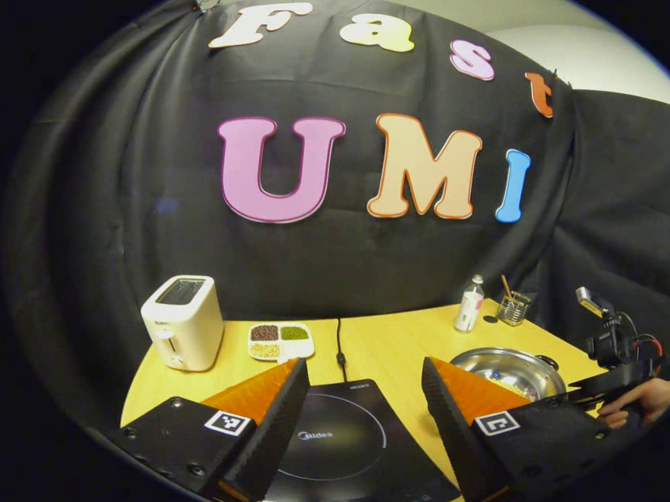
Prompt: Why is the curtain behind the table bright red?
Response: The curtain isn't red; it's black.

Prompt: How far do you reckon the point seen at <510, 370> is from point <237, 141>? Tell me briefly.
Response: Looks like 32.4 in.

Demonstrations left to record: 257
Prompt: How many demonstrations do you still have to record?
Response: 257 demonstrations

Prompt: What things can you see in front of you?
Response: I can see a toaster, a divided tray of food, a Midea cooktop, a metal pan, a bottle, a holder with utensils, and colourful letters on a curtain.

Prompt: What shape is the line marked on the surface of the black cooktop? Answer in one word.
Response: Circle

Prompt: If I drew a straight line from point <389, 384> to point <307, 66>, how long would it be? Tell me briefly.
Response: Around 32.9 in, point to point.

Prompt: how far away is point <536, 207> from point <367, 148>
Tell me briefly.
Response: Around 26.4 in, point to point.

